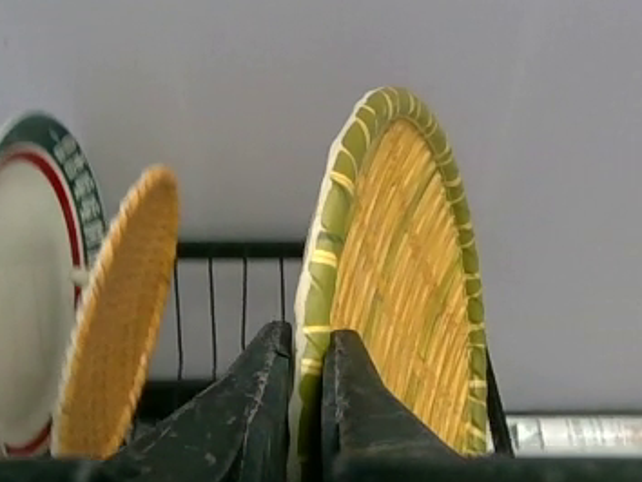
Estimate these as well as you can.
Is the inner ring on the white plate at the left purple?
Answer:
No, it is red.
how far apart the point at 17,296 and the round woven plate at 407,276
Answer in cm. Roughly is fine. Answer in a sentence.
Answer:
The point at 17,296 and the round woven plate at 407,276 sit about 23 cm from each other.
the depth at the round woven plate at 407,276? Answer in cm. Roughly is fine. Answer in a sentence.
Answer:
The z-distance from the camera to the round woven plate at 407,276 is 21 cm.
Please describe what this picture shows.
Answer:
A dark two-fingered gripper is positioned at a woven, plate-like object with a green rim, with an orange-tan woven piece and a white plate with a green and red border to the left.
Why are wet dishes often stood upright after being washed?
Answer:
Standing them upright lets the water drain off so that they dry more quickly.
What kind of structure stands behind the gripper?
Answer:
A dark rack with thin vertical bars stands against a plain, pale background.
